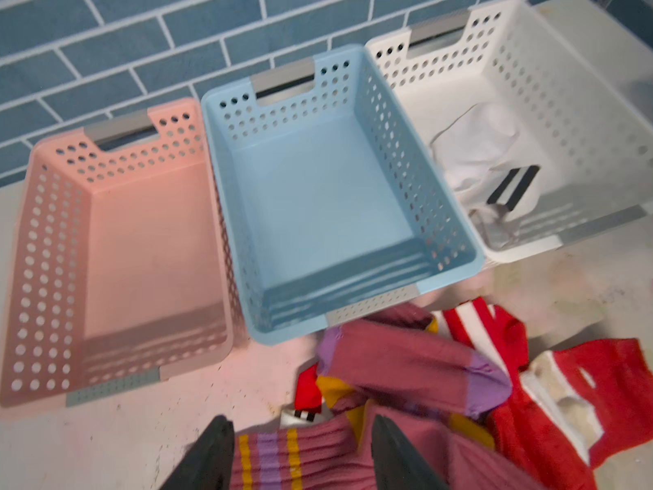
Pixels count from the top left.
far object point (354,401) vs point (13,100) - point (13,100)
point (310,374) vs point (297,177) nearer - point (310,374)
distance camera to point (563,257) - 0.336m
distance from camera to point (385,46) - 0.365m
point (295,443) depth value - 0.243m
